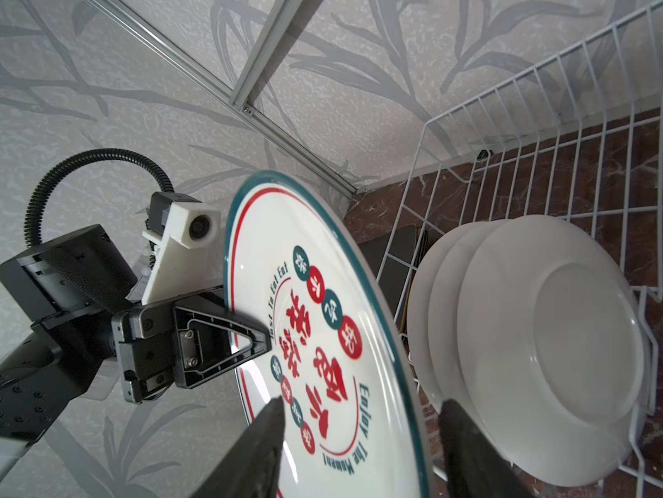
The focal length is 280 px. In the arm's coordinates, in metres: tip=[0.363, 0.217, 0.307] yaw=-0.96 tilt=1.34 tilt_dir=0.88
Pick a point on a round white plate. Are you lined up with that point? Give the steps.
Round white plate: pixel (549, 336)
Spot straight below the gripper: (569, 471)
Gap right in the picture ≈ 0.034 m (measured parallel to the ground, though from here the point appears left of the landing spot)
Gap up in the picture ≈ 0.068 m
Picture right, in the arm's axes = (cos(yaw), sin(yaw)) = (cos(-0.96), sin(-0.96)) = (0.574, -0.819)
Picture up, in the arm's axes = (-sin(yaw), cos(yaw)) = (0.819, 0.574)
Move = gap right * picture right + gap up * picture up = 0.034 * (0.574, -0.819) + 0.068 * (0.819, 0.574) = (0.075, 0.011) m
Goal = tip + move = (0.363, 0.217) + (0.075, 0.011) = (0.438, 0.228) m
Distance to move = sqrt(0.075^2 + 0.011^2) = 0.076 m
Lined up (within 0.02 m)? 0.076 >= 0.02, so no
